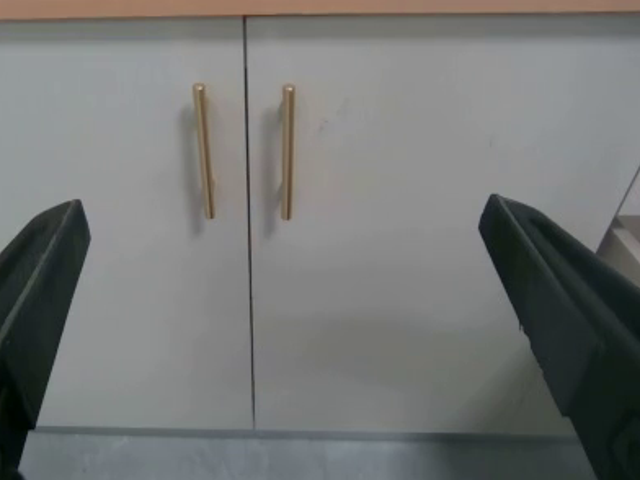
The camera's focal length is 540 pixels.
Input: What's the range from the camera to point (322,307), in centimetres? Round it. Just the number.
Output: 69
Input: From the camera's viewpoint, is point (324,183) closer in than point (431,422)?
Output: yep
Input: depth check: point (137,392) vs point (552,7), which is farther
Output: point (137,392)
Input: Report the depth value at point (611,20). Report lengths in centimetres. Round it. Just the number.
Output: 49
Input: Report the depth value at point (586,160). Report lengths in centimetres. Round it. Just the number.
Output: 58
Input: Judging from the image, how far is point (586,160) from point (322,307), in centimetres? Round it. Just the number.
Output: 34
